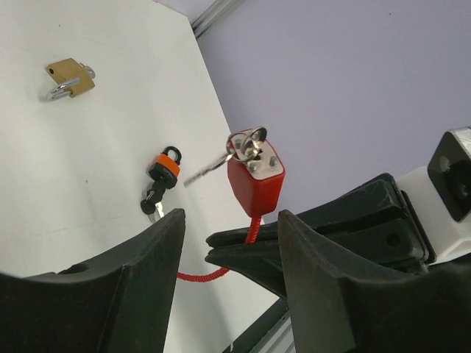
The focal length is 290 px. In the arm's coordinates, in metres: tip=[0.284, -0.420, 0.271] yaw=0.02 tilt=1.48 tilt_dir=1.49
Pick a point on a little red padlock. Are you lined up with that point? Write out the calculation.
Little red padlock: pixel (164, 170)
Spot straight below the gripper: (229, 216)
Gap right in the image ≈ 0.109 m, after correcting for the viewing angle (in raw pixels, the point is left of the landing spot)
Gap up in the image ≈ 0.185 m
Image right, in the arm's axes = (cos(yaw), sin(yaw)) = (cos(0.02), sin(0.02)) = (1.000, 0.020)
Image up, in the arm's axes = (-sin(yaw), cos(yaw)) = (-0.020, 1.000)
Move = gap right × image right + gap up × image up = 0.109 × (1.000, 0.020) + 0.185 × (-0.020, 1.000) = (0.105, 0.187) m
New position = tip + move = (0.284, -0.420) + (0.105, 0.187) = (0.389, -0.233) m
Distance to move = √(0.105² + 0.187²) = 0.214 m
Lined up (within 0.02 m)? 0.214 ≥ 0.02, so no
